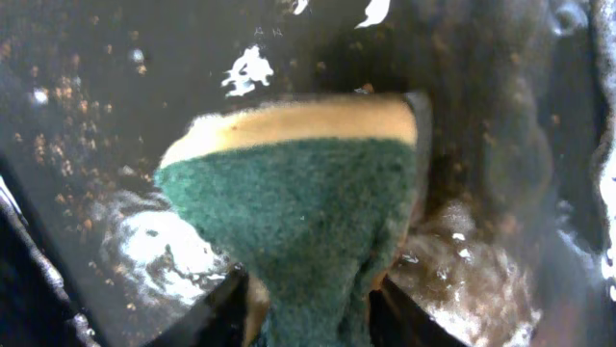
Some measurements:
Euclidean the black tub located at (88, 88)–the sponge located at (299, 203): 3 inches
the sponge located at (299, 203) compared to pixel (577, 285), nearer: the sponge located at (299, 203)
pixel (304, 184) vs the black tub located at (88, 88) closest: pixel (304, 184)
estimated 3D distance, pixel (460, 59) to pixel (577, 285): 3 inches
